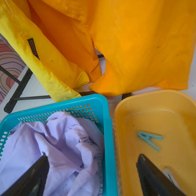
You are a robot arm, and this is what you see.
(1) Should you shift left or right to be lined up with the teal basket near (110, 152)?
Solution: right
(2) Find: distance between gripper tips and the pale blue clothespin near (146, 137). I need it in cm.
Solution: 21.6
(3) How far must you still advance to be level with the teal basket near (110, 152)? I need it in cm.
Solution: 6.9
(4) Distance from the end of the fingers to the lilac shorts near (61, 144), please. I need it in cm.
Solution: 18.7
